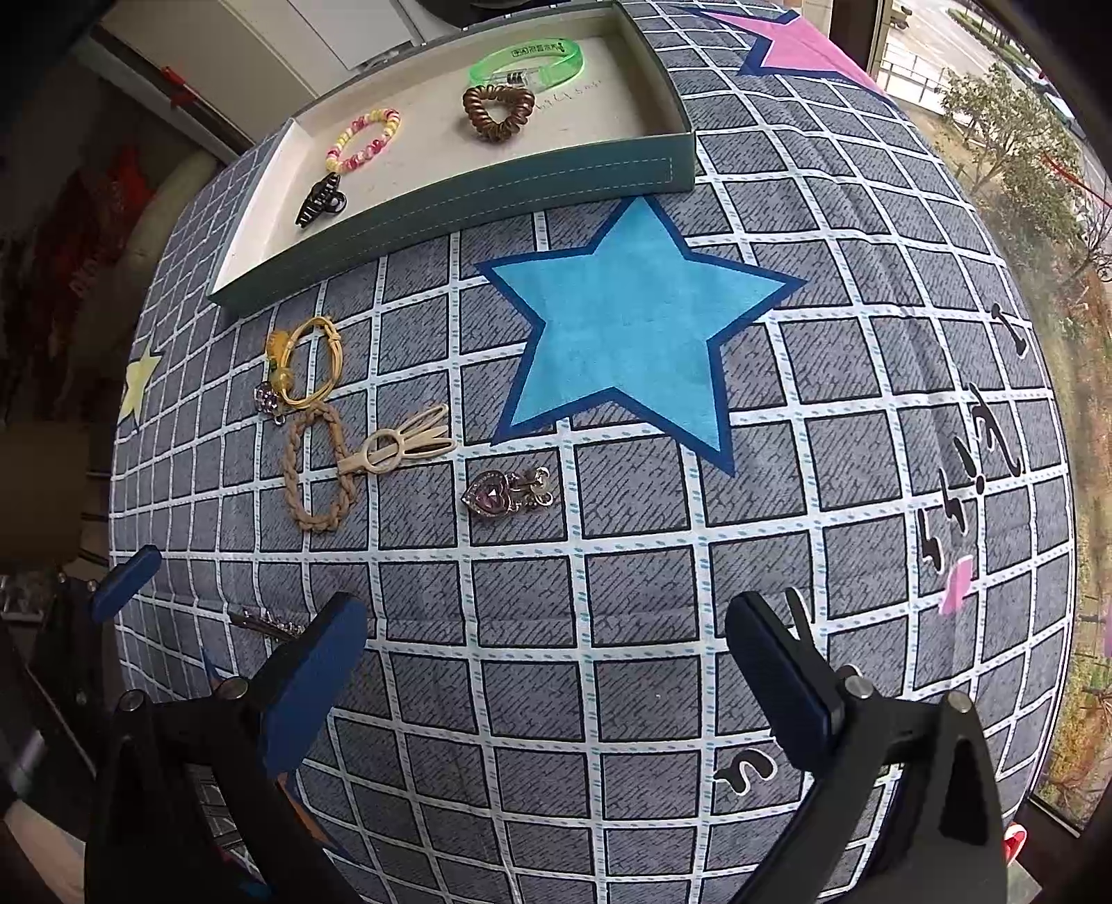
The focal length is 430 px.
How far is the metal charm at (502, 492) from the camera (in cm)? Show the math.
True size ≈ 3.3 cm
Opposite edges: (461, 500), (546, 484)
Apparent size = √((546 - 461)² + (500 - 484)²) = 86 px
Distance from the camera = focal length × true size / apparent size = 430 × 3.3 / 86 = 16.5 cm
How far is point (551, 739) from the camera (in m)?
0.141
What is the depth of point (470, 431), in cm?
16.7
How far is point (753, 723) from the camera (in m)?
0.123
